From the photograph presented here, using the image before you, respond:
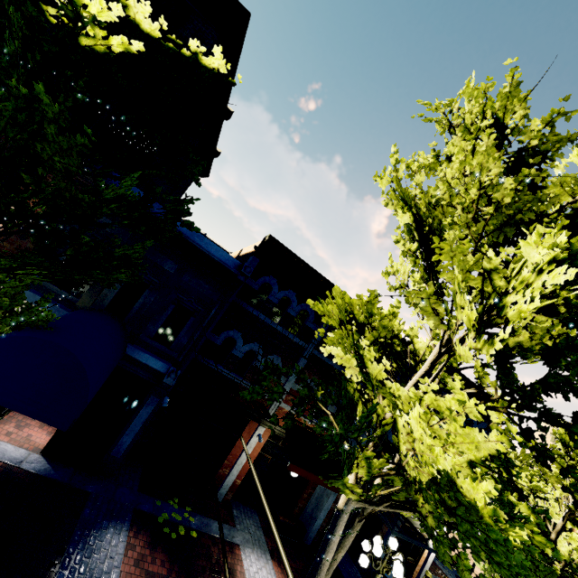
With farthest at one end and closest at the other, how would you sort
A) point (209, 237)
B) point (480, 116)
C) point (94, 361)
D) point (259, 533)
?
point (209, 237) → point (259, 533) → point (480, 116) → point (94, 361)

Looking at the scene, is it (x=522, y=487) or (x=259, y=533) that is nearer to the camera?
(x=259, y=533)

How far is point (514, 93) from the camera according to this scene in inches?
283

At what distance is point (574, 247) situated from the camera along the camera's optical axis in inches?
215

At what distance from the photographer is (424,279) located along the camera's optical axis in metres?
9.67

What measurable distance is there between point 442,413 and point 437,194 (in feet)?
18.9

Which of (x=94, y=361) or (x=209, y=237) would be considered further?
(x=209, y=237)

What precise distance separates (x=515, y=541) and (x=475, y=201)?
802 centimetres

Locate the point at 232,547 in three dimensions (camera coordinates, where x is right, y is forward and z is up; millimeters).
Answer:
(-1813, 9281, -8310)

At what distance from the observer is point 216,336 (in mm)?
10766

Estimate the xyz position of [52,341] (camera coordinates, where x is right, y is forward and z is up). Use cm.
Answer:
(-405, 496, -91)

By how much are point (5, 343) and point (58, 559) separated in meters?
5.01

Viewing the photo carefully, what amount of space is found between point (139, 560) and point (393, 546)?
631cm

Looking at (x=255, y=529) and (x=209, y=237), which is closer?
(x=255, y=529)

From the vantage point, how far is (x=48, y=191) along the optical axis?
436cm

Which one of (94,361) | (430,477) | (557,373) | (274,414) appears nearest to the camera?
(557,373)

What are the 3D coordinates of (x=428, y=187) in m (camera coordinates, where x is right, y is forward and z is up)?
(4.52, 9.35, 3.29)

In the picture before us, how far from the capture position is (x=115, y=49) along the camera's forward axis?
147 inches

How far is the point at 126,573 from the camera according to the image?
21.9ft

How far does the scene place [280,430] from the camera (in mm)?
11680

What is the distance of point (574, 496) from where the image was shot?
1118 centimetres

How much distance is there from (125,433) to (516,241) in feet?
42.6

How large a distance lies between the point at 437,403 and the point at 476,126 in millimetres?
7441
